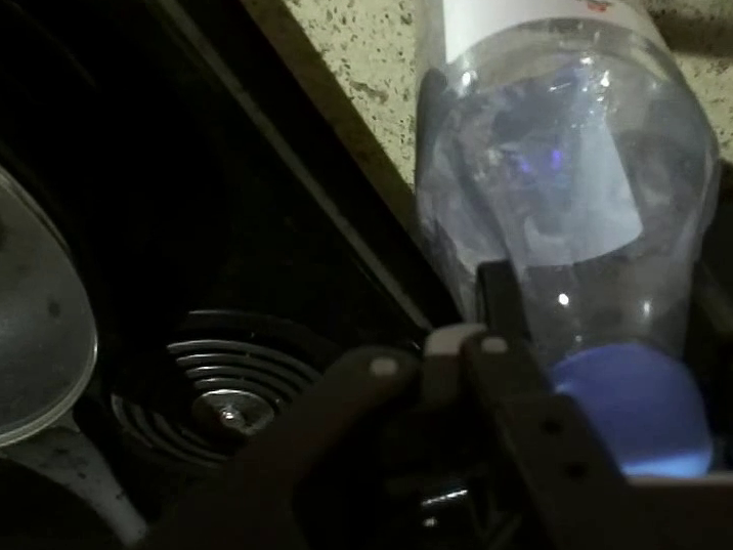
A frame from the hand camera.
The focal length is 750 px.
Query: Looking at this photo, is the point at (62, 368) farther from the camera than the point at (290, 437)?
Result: Yep
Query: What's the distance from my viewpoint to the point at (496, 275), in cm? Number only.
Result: 15.5
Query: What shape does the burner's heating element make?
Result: It winds round in a flat, circular coil.
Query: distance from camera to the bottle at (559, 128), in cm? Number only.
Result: 16.3
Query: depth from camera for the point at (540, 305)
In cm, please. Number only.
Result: 15.4
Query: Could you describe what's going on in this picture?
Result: A dark gripper reaches in from the bottom of a dimly lit kitchen scene, close to a clear plastic bottle with a blue cap. To the left is a black stovetop with a coil burner and part of a round pan or lid at the edge. A pale speckled countertop shows at the top.
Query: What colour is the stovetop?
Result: Black
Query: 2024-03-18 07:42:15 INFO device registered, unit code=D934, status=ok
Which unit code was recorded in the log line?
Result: The unit code recorded was D934.
